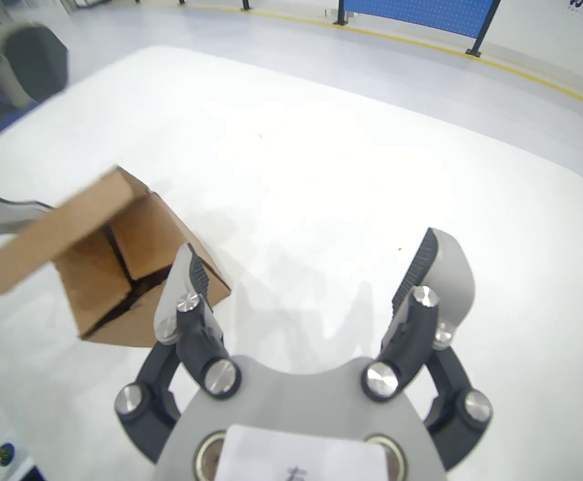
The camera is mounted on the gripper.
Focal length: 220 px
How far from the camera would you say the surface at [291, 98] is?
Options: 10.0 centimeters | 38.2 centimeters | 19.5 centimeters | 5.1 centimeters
38.2 centimeters
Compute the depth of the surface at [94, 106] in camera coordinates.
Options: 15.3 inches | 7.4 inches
15.3 inches
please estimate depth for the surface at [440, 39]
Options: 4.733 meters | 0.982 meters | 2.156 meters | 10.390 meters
2.156 meters
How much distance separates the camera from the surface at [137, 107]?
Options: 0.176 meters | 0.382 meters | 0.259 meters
0.382 meters
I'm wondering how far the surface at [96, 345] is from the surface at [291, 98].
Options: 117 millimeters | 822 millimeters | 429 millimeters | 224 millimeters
429 millimeters
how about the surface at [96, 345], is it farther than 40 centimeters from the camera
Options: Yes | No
No
